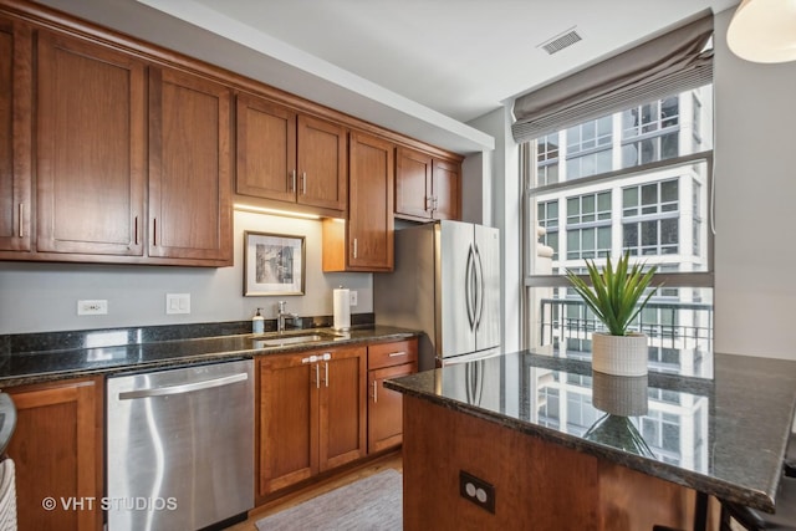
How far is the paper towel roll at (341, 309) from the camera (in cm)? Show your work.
Endpoints: (341, 287), (341, 331)
True span: about 33.6 cm
Apparent span = 331 - 287 = 44 px
Focal length: about 390 px
Depth = focal length * true span / apparent span = 390 * 33.6 / 44 = 297.8 cm
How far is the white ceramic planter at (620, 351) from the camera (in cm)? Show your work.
Endpoints: (591, 354), (648, 354)
True span: about 18.6 cm
Apparent span = 648 - 591 = 57 px
Depth = focal length * true span / apparent span = 390 * 18.6 / 57 = 127.3 cm
